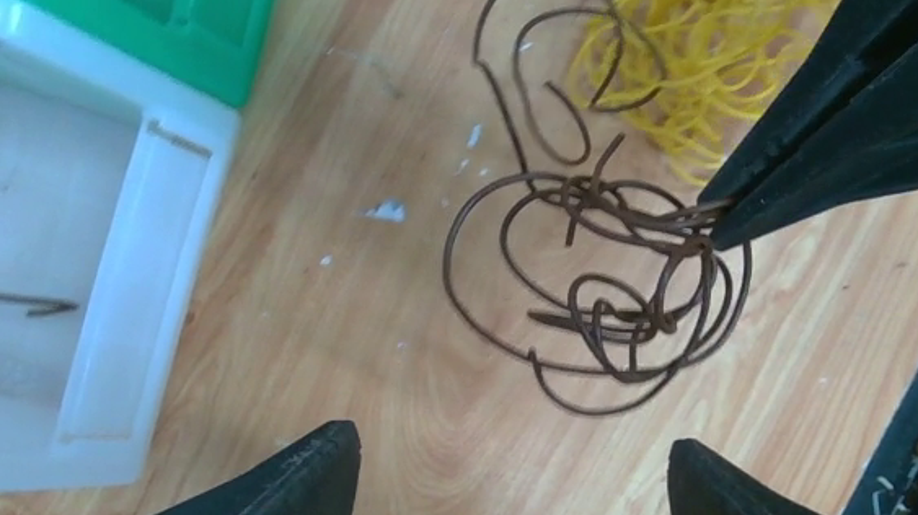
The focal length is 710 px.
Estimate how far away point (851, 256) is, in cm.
29.1
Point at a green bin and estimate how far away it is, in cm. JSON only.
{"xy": [178, 10], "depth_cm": 19.4}
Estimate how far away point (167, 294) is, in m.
0.211
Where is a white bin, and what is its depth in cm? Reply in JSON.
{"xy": [25, 391], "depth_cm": 23.4}
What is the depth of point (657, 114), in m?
0.267
